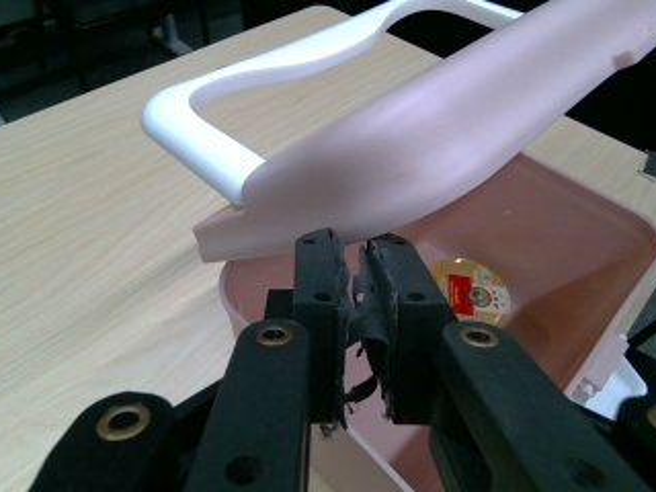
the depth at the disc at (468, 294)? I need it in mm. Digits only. 345
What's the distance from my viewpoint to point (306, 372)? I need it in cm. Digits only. 6.4
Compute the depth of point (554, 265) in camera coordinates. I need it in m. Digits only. 0.323
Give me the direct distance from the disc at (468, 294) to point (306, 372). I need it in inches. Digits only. 11.9
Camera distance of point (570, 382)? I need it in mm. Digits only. 200
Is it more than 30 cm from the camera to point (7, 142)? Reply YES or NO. YES.
